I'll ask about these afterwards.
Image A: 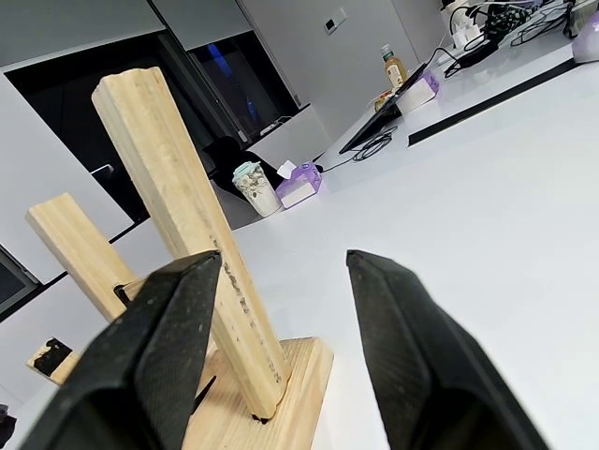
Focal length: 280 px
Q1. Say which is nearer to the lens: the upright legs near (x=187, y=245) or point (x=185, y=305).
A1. Point (x=185, y=305).

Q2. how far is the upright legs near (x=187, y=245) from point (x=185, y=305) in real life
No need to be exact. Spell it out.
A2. Nine centimetres.

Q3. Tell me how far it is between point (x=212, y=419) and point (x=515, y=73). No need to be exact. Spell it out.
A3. Seventy-six centimetres.

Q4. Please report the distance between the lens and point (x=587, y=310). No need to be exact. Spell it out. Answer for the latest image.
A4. Fifteen centimetres.

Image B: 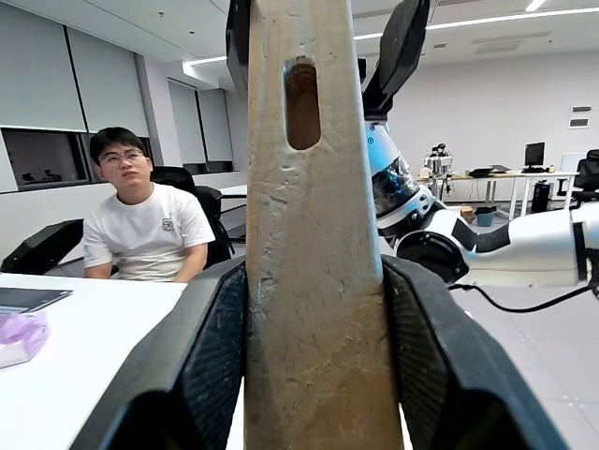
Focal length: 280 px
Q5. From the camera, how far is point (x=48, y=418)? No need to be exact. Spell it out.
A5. Forty-three centimetres.

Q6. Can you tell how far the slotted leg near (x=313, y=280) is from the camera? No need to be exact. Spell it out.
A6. Eight centimetres.

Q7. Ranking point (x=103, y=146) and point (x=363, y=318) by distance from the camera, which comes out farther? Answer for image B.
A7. Point (x=103, y=146).

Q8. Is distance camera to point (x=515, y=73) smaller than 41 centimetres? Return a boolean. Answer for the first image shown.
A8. False

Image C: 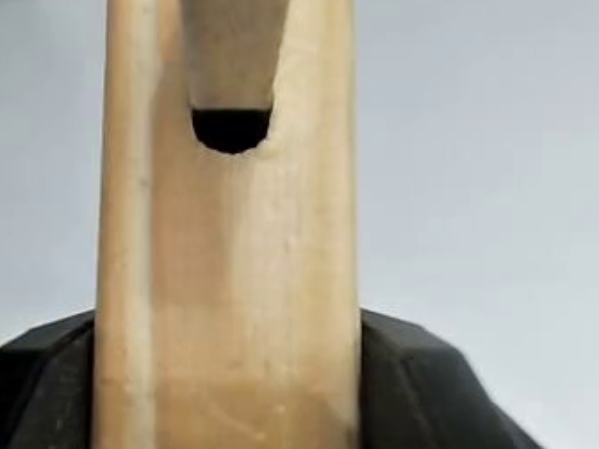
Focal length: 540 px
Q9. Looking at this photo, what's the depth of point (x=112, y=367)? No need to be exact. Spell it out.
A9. Eight centimetres.

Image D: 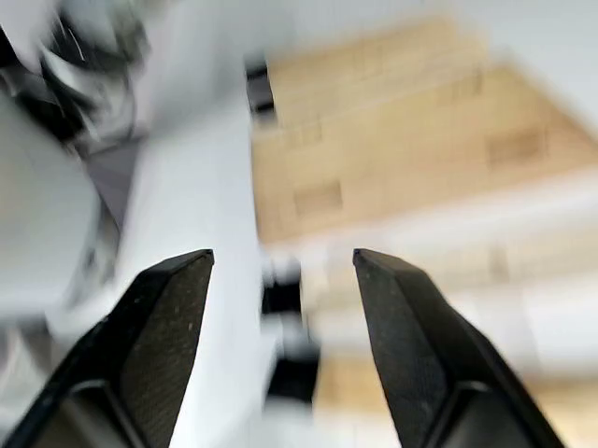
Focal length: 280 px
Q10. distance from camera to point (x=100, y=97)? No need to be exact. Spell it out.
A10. Twenty-four centimetres.

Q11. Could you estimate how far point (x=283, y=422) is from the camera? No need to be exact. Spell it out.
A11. Seventeen centimetres.

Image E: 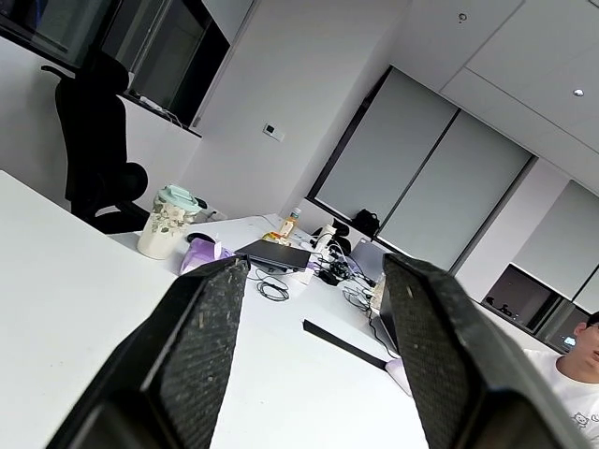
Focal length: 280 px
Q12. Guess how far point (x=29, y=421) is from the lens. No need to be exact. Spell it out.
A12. Twenty-four centimetres.

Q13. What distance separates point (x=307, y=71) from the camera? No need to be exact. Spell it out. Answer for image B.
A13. Ten centimetres.

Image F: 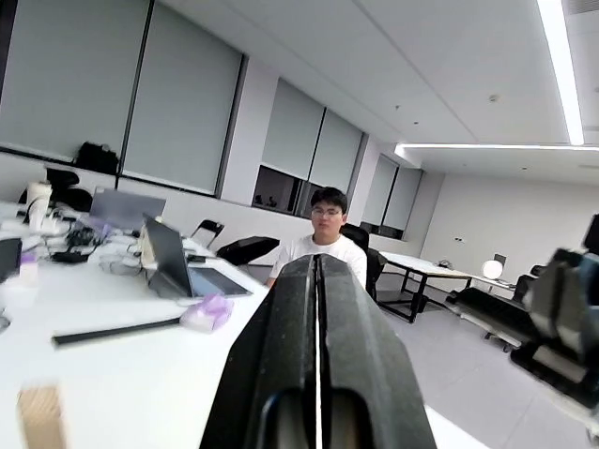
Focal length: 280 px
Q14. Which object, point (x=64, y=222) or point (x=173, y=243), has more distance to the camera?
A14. Point (x=64, y=222).

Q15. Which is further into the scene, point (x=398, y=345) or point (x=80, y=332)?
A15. Point (x=80, y=332).

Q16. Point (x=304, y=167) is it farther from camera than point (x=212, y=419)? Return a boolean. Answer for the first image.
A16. True

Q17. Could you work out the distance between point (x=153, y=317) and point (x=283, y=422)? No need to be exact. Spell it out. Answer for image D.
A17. Fourteen centimetres.

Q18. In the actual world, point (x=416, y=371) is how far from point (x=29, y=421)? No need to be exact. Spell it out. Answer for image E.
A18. Thirty-five centimetres.

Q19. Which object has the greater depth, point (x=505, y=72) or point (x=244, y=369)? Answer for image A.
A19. Point (x=505, y=72).

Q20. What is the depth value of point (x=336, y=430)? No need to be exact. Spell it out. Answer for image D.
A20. Sixteen centimetres.

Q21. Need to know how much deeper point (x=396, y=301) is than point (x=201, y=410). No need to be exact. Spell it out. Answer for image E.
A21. Two centimetres.

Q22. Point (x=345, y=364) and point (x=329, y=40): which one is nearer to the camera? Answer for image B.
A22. Point (x=345, y=364).

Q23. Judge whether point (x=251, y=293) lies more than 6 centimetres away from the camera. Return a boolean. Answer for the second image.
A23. True

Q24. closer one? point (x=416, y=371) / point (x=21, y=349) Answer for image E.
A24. Point (x=416, y=371).

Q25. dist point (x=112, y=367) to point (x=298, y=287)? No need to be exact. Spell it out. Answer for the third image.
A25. Three centimetres.

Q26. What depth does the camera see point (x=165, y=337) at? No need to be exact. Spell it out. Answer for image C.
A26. Eight centimetres.

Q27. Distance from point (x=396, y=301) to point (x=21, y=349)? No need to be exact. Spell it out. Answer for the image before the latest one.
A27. Forty centimetres.

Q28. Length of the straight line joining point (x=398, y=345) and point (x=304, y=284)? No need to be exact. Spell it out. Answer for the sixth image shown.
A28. Three centimetres.

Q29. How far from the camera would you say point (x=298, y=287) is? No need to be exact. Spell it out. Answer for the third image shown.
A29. Eight centimetres.

